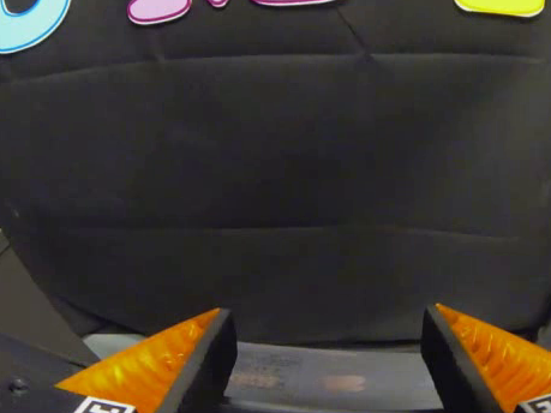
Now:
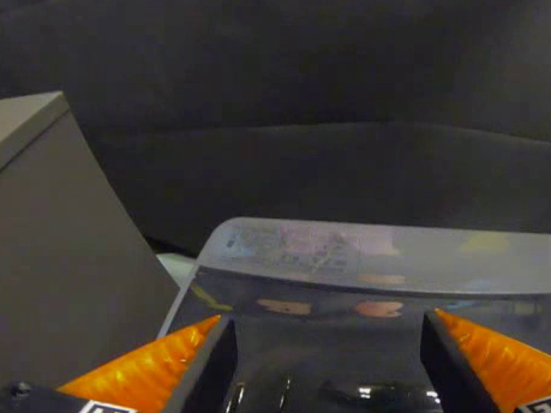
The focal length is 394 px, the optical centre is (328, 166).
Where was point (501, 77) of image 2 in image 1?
[457, 176]
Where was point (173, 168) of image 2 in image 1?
[131, 262]
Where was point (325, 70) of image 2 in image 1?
[278, 175]
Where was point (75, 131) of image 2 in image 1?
[16, 263]
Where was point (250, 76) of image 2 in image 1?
[204, 179]
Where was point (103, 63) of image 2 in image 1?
[62, 154]
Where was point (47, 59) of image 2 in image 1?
[9, 143]
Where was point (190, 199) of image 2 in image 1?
[149, 293]
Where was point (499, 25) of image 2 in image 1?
[455, 125]
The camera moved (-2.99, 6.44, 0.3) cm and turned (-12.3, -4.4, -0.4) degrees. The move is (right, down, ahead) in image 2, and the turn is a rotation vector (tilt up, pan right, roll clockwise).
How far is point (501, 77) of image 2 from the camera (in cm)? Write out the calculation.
Same point in image 1: (457, 176)
Lens distortion: too large to triangulate
Depth ≈ 65.6 cm
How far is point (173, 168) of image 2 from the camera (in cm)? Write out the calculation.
Same point in image 1: (131, 262)
Lens distortion: too large to triangulate
Depth ≈ 85.3 cm
